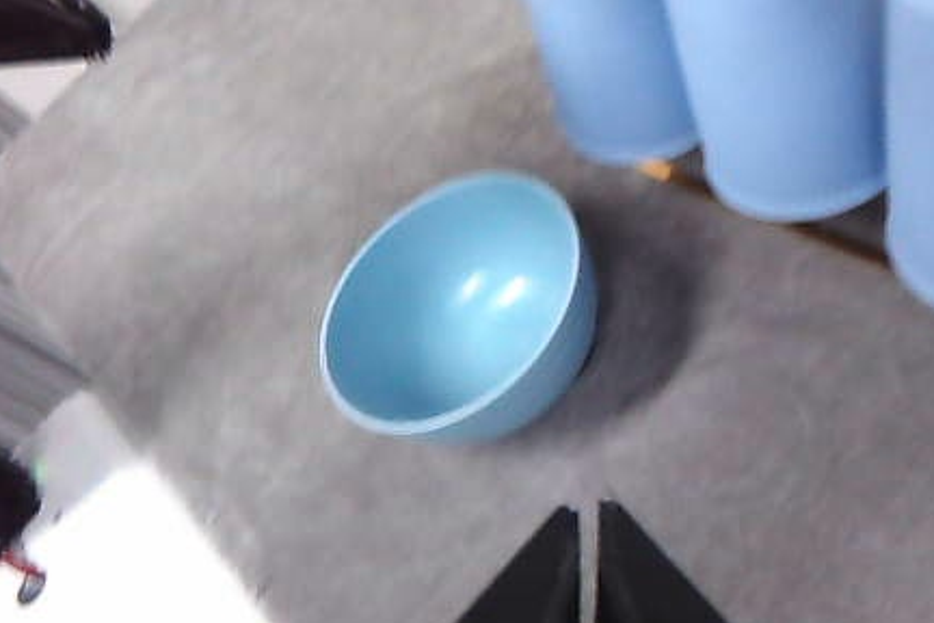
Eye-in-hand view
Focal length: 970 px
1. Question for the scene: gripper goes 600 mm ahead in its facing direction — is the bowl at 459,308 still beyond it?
no
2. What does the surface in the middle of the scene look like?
It is a grey surface with a soft, mottled look.
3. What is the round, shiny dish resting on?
It is resting on a grey, mottled surface.
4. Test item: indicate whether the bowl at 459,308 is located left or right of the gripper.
Compared with the jaws, the bowl at 459,308 is off to the left.
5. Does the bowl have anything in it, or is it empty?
The bowl is empty.
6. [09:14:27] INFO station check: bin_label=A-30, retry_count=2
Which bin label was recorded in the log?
A-30
